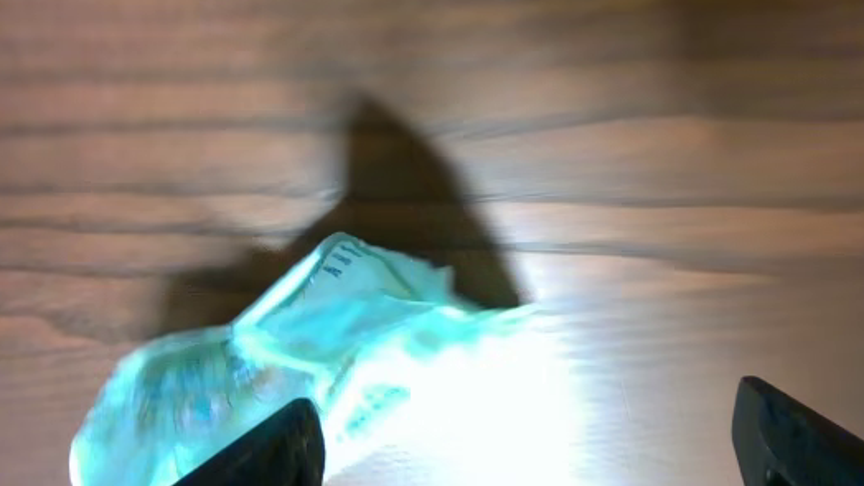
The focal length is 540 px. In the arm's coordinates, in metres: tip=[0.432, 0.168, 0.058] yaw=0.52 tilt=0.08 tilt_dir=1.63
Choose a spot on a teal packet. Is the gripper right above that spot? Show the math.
Teal packet: at (353, 331)
Where the gripper would land: (504, 278)
Offset right in the image: about -0.039 m
Offset up in the image: about -0.004 m
Image right, in the arm's axes = (cos(yaw), sin(yaw)) = (cos(0.52), sin(0.52)) = (0.868, 0.497)
Image up, in the arm's axes = (-sin(yaw), cos(yaw)) = (-0.497, 0.868)
Move = offset right * image right + offset up * image up = -0.039 * (0.868, 0.497) + (-0.004) * (-0.497, 0.868) = (-0.032, -0.023) m
Goal = tip + move = (0.432, 0.168) + (-0.032, -0.023) = (0.400, 0.145) m
Length of the move = sqrt((-0.032)^2 + (-0.023)^2) = 0.039 m
Lined up (within 0.02 m)? 0.039 >= 0.02, so no
